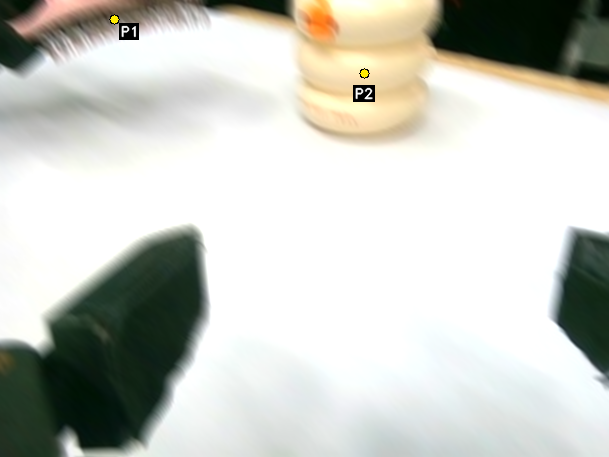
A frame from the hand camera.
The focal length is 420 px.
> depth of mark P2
about 27.3 centimeters
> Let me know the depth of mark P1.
about 30.7 centimeters
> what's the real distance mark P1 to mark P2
about 18.5 centimeters
